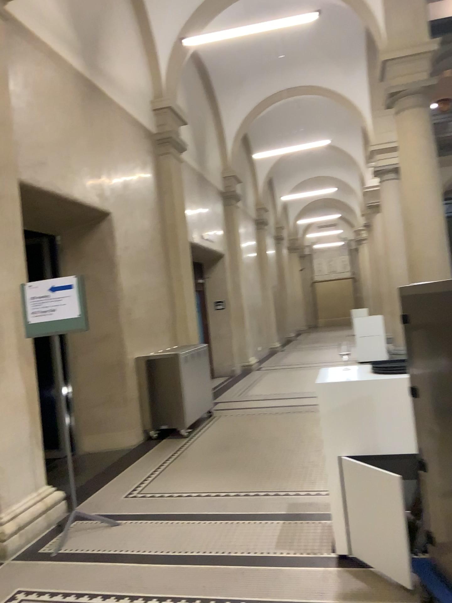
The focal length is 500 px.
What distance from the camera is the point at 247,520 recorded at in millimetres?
3416

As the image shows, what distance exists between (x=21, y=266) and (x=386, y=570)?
3.17 meters

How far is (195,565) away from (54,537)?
1129 millimetres

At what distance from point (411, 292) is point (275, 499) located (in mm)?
2242

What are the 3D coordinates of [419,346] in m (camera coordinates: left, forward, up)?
(-0.82, 2.13, -0.20)

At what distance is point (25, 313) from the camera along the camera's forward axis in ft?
12.3

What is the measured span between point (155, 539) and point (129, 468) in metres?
1.60

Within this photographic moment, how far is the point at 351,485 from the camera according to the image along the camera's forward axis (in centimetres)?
272

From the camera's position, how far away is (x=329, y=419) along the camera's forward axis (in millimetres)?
2803

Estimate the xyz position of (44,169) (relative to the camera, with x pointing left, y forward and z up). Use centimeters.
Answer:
(163, 450, 116)

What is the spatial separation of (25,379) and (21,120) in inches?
88.3

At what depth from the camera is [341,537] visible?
9.29ft

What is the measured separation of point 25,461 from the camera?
3.69m

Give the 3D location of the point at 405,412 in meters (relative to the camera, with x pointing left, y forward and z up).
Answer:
(-0.96, 2.70, -0.60)

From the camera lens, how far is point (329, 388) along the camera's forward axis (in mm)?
2869

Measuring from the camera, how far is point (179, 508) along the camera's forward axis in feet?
12.2

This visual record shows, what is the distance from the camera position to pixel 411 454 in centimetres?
266
